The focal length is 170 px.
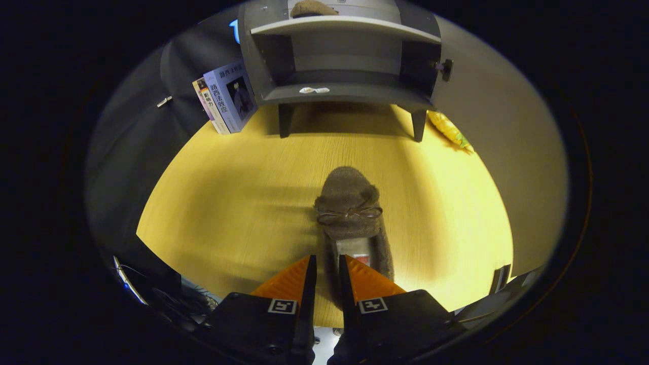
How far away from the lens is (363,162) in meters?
0.332

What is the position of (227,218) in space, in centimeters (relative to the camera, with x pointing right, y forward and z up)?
(-18.7, 26.2, -6.2)

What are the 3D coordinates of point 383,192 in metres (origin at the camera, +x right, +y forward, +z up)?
(0.098, 0.289, -0.008)

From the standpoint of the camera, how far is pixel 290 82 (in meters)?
0.308

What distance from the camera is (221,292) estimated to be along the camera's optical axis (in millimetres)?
181

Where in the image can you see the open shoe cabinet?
(345, 61)

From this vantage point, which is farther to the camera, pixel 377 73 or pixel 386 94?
pixel 377 73

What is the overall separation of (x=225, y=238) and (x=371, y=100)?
382mm

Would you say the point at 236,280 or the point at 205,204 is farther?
the point at 205,204

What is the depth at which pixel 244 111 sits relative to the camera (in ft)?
1.323

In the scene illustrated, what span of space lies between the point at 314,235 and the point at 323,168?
5.96 inches

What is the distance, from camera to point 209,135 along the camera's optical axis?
423 mm

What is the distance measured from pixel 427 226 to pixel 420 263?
74 mm

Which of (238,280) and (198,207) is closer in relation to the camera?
(238,280)

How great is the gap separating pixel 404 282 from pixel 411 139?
0.370 metres

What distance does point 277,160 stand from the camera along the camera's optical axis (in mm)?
339

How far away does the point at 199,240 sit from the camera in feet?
0.756

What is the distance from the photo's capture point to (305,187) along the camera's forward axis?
11.84 inches
